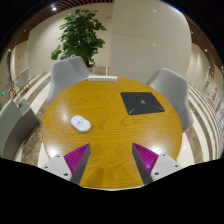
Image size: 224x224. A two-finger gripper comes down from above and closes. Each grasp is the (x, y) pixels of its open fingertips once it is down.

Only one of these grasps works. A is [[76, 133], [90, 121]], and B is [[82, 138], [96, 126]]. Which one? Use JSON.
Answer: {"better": "A", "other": "misses"}

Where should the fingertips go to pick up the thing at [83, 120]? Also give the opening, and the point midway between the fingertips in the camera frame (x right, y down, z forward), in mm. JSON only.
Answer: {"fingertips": [[73, 130], [88, 120]], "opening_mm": 84, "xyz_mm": [-138, 60, 370]}

